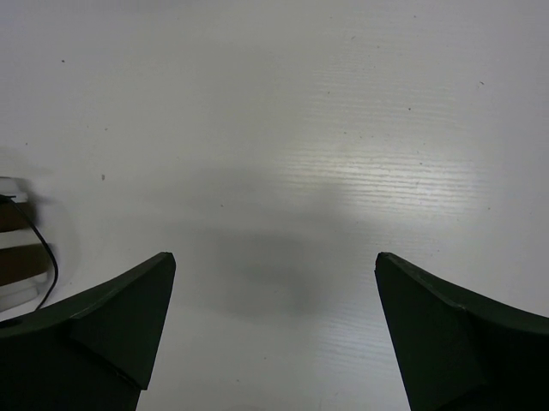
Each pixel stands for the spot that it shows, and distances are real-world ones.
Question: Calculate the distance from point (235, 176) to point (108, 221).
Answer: Close to 12.6 cm.

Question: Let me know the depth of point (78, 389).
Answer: It's roughly 7.7 cm from the lens.

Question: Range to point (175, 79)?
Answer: Its depth is about 28.7 cm.

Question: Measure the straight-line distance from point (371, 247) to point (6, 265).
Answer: They're about 29.5 cm apart.

